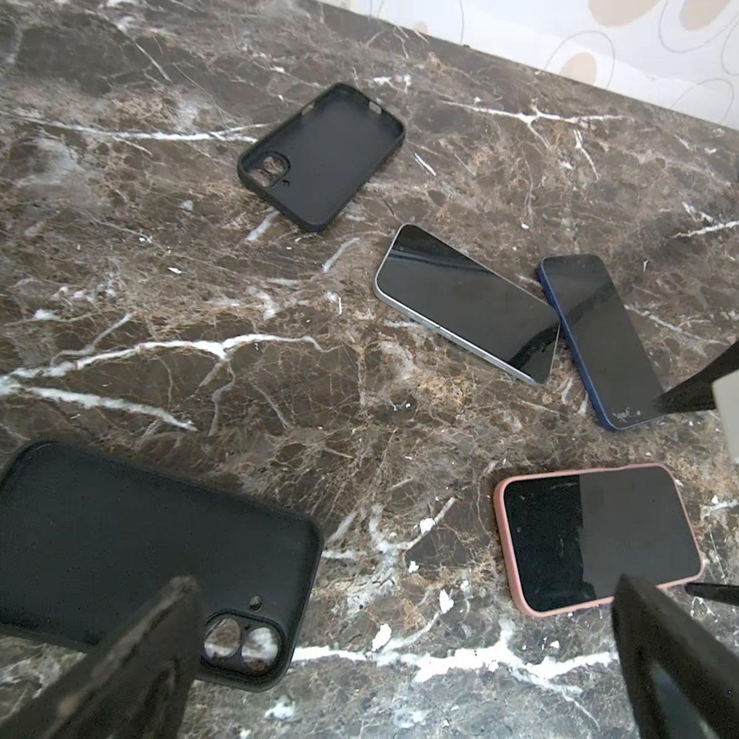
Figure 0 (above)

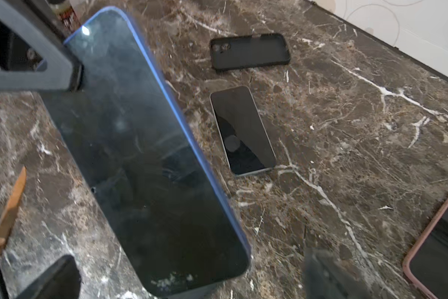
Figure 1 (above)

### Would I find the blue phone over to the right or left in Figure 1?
left

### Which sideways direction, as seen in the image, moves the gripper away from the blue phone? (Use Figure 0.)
left

